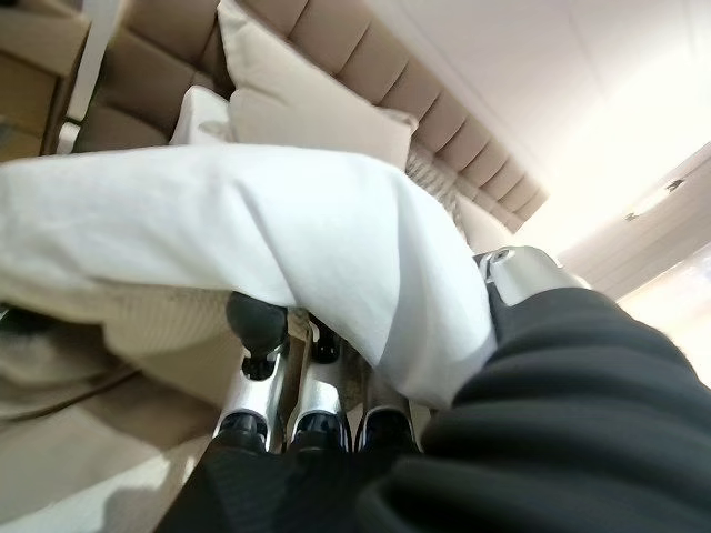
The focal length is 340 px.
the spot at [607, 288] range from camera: 2.50 m
